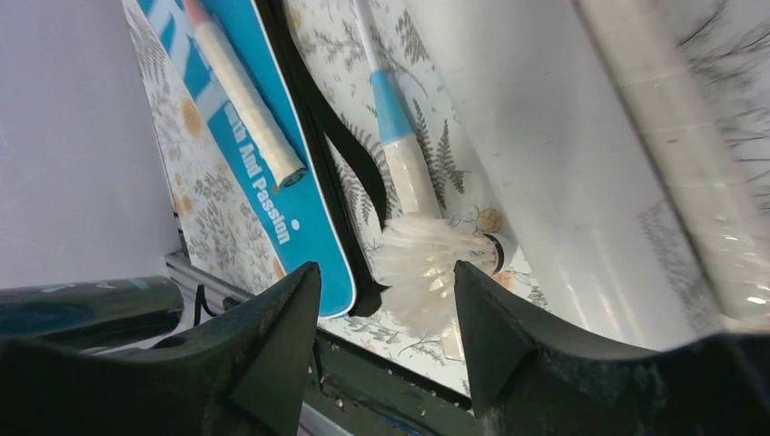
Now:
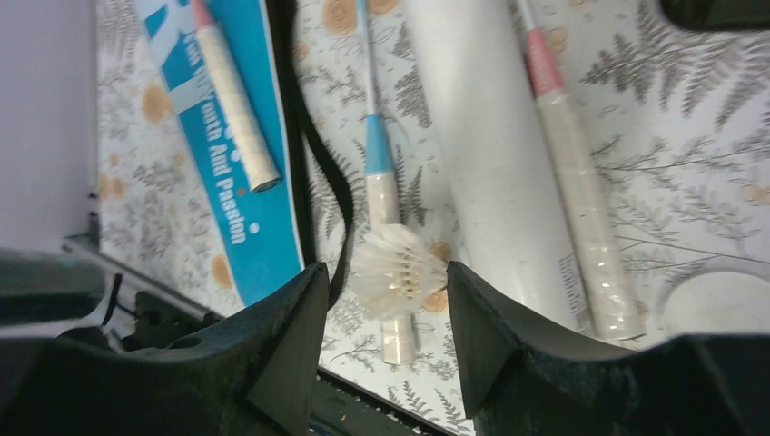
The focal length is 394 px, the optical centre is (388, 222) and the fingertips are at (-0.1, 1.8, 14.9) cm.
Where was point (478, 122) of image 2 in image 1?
[481, 45]
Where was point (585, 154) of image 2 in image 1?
[664, 47]
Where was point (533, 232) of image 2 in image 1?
[588, 183]
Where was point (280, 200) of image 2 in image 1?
[311, 191]
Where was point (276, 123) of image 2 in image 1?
[288, 109]
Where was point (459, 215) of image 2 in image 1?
[487, 175]
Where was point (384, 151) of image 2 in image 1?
[398, 111]
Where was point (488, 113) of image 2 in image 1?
[494, 27]
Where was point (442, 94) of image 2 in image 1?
[431, 19]
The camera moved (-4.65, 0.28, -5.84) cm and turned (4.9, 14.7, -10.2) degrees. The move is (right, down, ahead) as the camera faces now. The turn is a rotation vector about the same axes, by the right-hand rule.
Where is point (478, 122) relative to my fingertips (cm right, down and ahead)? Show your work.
Same point in image 1: (481, 45)
Lens distortion: small
Corrected for the turn = (481, 45) rotated by (-4.9, -14.7, 10.2) degrees = (402, 98)
Parallax in x = 402 - 478 = -76 px
Pixels from centre = 402 - 388 = 14 px
Depth = (focal length * move right - pixels from centre * move ahead) / parallax = (394 * (-4.65) - 14 * (-5.84)) / (-76) = (-1832.1 - (-81.76)) / (-76) = -1750.34 / (-76) = 23.0 cm
Right of the camera = (x - centre x) * depth / focal length = (478 - 388) * 23.0 / 394 = 5.3 cm
Down from the camera = (y - centre y) * depth / focal length = (122 - 222) * 23.0 / 394 = -5.8 cm
From the fingertips = (right, down, depth) - fingertips = (5.3, -5.8, 23.0) - (-0.1, 1.8, 14.9) = (5.4, -7.6, 8.1) cm
If I closed now, would that point be between the fingertips? no
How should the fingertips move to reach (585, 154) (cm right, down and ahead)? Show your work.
Same point in image 1: (664, 47)
Lens distortion: small
Corrected for the turn = (664, 47) rotated by (-4.9, -14.7, 10.2) degrees = (548, 141)
Parallax in x = 548 - 585 = -37 px
Pixels from centre = 548 - 388 = 160 px
Depth = (focal length * move right - pixels from centre * move ahead) / parallax = (394 * (-4.65) - 160 * (-5.84)) / (-37) = (-1832.1 - (-934.4)) / (-37) = -897.7 / (-37) = 24.3 cm
Right of the camera = (x - centre x) * depth / focal length = (585 - 388) * 24.3 / 394 = 12.2 cm
Down from the camera = (y - centre y) * depth / focal length = (154 - 222) * 24.3 / 394 = -4.2 cm
From the fingertips = (right, down, depth) - fingertips = (12.2, -4.2, 24.3) - (-0.1, 1.8, 14.9) = (12.3, -6.0, 9.4) cm
If I closed now, would that point be between the fingertips? no
